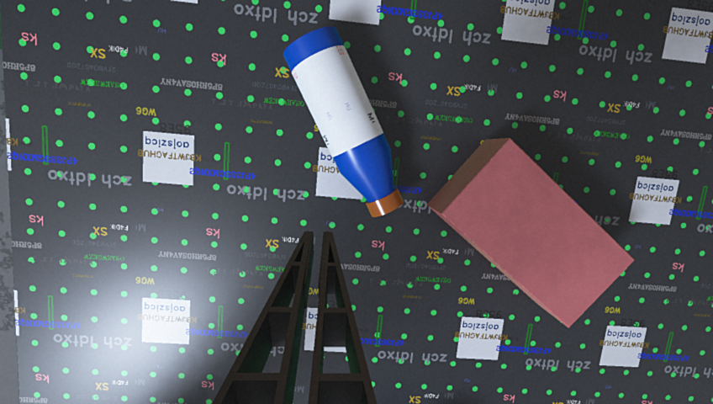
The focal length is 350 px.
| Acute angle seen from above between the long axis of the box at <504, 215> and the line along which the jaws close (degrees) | 40 |
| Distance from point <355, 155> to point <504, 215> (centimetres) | 13.0 |
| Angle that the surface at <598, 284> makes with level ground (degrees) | 0 |
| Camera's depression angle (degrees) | 81 |
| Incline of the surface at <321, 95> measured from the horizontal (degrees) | 26 |
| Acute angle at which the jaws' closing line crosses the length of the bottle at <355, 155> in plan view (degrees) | 63 |
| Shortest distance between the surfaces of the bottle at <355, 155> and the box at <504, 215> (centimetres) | 2.7 |
